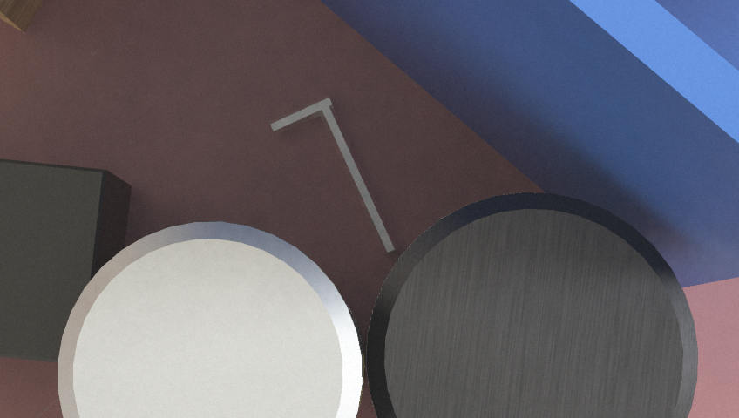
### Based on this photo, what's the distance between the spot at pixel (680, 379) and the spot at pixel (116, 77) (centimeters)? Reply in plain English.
The real-world distance between the spot at pixel (680, 379) and the spot at pixel (116, 77) is approximately 19.7 centimetres.

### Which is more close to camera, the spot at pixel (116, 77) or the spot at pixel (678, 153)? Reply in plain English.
For the spot at pixel (116, 77) versus the spot at pixel (678, 153), closer to the camera is the spot at pixel (678, 153).

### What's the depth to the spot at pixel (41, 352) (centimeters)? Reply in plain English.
The distance between the lens and the spot at pixel (41, 352) is 47.2 centimetres.

